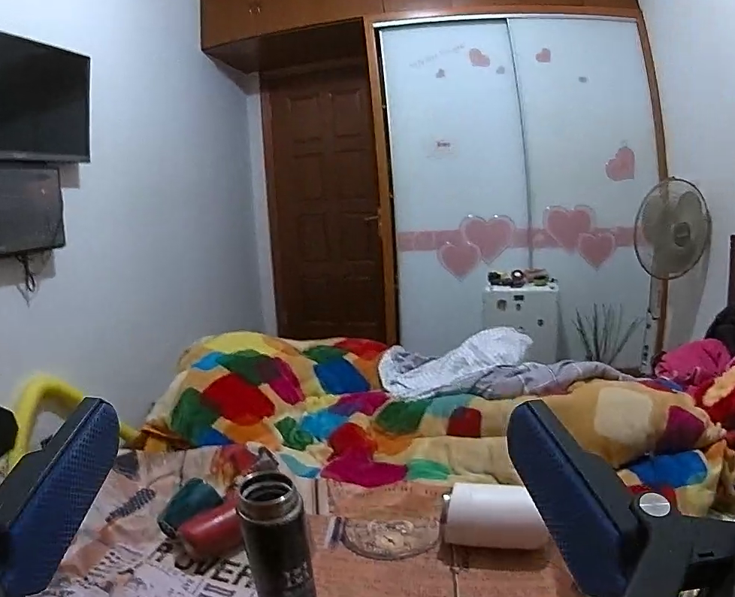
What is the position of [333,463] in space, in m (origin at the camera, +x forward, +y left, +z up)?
(0.879, 0.062, -0.327)

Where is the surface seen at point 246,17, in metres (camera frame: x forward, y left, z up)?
(2.288, 0.663, 1.638)

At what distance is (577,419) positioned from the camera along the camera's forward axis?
0.833 meters

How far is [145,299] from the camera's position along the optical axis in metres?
1.962

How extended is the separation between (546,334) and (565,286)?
401 mm

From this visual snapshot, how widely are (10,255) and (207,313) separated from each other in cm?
143.0

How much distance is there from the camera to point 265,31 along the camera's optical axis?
7.509 feet

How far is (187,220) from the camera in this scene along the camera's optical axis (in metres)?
2.335

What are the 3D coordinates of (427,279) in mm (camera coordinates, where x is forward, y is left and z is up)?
(2441, -320, 99)

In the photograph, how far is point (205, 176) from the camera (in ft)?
8.245

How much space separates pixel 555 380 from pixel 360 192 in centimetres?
225.4

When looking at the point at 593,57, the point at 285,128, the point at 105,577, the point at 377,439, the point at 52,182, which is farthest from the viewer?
the point at 285,128

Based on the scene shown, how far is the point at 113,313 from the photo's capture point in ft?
5.696

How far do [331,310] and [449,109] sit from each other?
1.590 m

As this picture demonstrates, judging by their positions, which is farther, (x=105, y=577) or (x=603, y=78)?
(x=603, y=78)

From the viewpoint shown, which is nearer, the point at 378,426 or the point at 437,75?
the point at 378,426

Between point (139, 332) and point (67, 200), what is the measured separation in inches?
27.85

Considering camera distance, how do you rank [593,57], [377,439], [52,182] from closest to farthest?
[377,439] → [52,182] → [593,57]

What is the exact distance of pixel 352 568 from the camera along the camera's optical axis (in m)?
0.521

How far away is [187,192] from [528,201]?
179.8 cm

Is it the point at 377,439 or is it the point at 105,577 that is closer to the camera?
the point at 105,577

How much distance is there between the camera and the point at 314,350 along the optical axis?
4.760ft

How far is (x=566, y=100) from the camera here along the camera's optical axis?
2.094 meters
